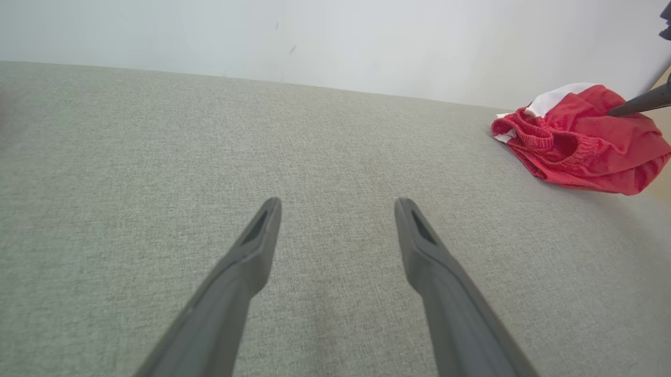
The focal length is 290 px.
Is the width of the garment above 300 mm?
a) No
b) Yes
a) No
